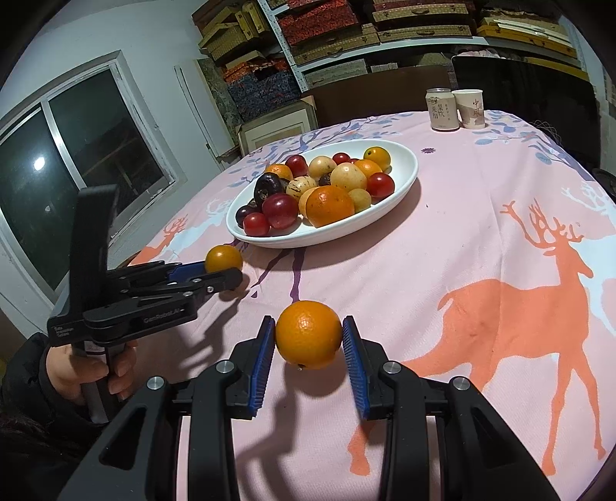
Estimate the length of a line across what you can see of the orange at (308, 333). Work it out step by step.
Actual span ≈ 3.5 cm
Edge pixels: (308, 300), (308, 368)
Span in pixels = 368 − 300 = 68 px
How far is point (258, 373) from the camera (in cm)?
7.7
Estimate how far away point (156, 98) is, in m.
1.001
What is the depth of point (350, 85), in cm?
107.6
